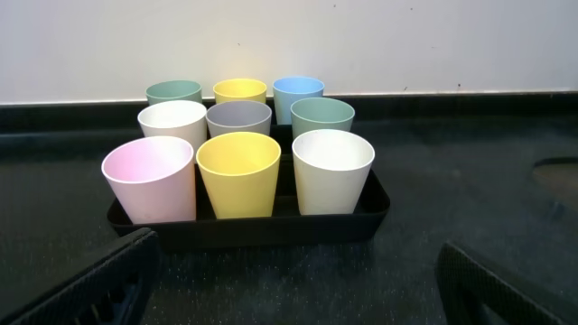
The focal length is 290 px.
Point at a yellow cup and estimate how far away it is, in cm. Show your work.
Position in the image: (237, 156)
Edge pixels: (238, 132), (238, 217)
Span in pixels = 217 - 132 = 85 px
Physical span ≈ 8.3 cm
Distance from the camera = focal length × physical span / span in pixels = 290 × 8.3 / 85 = 28.3 cm
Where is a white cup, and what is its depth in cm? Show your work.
Position in the image: (334, 153)
Edge pixels: (333, 129), (335, 213)
Span in pixels = √((335 - 333)² + (213 - 129)²) = 84 px
Physical span ≈ 8.4 cm
Distance from the camera = focal length × physical span / span in pixels = 290 × 8.4 / 84 = 29.0 cm
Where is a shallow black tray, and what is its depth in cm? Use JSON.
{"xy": [287, 228], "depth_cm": 26.7}
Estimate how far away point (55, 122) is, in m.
0.470
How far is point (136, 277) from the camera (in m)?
0.093
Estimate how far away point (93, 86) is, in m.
0.453
